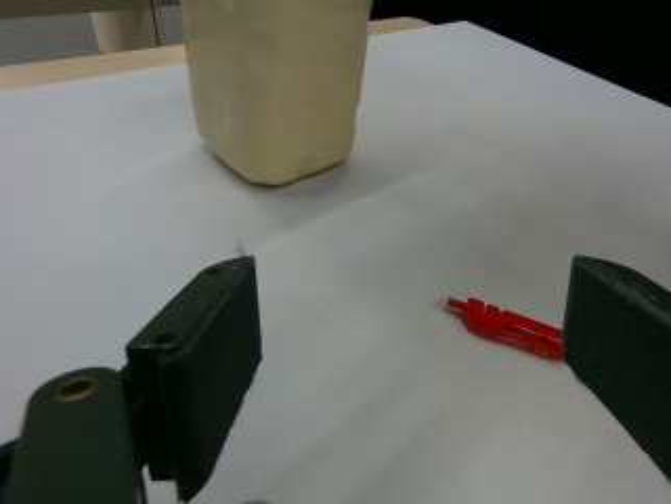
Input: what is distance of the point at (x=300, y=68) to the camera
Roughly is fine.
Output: 232 mm
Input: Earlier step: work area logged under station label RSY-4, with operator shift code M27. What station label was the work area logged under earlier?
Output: RSY-4
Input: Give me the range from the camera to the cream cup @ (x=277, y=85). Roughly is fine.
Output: 232 mm
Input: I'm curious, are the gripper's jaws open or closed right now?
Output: They're open.
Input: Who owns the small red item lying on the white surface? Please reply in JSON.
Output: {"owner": null, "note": "The photo can't show who owns it."}
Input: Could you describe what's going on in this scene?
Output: Two dark gripper jaws reach in over a white tabletop. A small red plastic item lies on the surface near the right jaw, and a cream-coloured container with rounded corners stands farther back, its top out of view.
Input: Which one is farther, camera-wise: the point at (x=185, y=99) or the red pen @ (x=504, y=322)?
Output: the point at (x=185, y=99)
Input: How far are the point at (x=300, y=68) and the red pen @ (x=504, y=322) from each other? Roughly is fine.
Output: 161 mm
